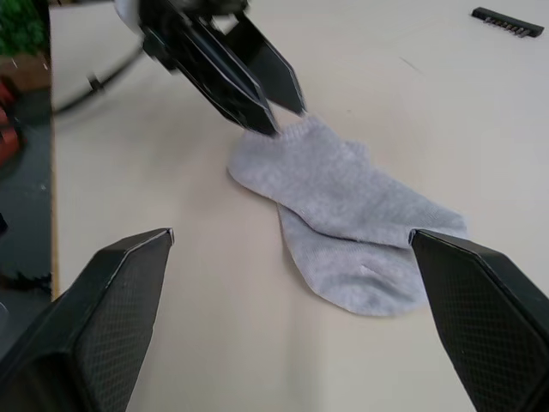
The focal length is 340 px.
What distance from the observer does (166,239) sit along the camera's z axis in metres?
0.10

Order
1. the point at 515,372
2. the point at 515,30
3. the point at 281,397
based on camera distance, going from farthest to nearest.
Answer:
the point at 515,30
the point at 281,397
the point at 515,372

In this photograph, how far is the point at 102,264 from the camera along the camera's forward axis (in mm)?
70

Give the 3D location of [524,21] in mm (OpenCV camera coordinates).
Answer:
(342, -251, 455)

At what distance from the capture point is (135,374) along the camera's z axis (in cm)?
7.3

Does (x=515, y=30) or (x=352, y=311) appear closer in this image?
(x=352, y=311)

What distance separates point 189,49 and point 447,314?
0.513 ft

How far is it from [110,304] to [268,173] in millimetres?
187

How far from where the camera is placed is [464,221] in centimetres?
21.8

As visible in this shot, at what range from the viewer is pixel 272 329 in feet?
0.61

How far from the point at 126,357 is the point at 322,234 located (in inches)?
6.55

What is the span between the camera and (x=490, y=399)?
6.6cm

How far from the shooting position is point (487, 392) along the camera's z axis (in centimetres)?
6.7

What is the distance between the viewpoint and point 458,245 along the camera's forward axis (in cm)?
8.0

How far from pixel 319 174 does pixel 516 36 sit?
0.39m

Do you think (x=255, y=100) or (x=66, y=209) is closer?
(x=255, y=100)

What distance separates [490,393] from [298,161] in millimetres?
194

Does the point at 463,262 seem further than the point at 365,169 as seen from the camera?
No

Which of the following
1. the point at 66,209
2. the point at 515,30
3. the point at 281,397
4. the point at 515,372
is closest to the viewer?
the point at 515,372

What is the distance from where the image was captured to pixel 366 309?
0.19 m

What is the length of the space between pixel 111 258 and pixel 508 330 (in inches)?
3.14

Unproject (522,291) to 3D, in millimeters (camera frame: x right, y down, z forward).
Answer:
(47, 17, 63)

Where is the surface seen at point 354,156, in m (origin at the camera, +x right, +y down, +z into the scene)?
(0.059, -0.035, 0.246)
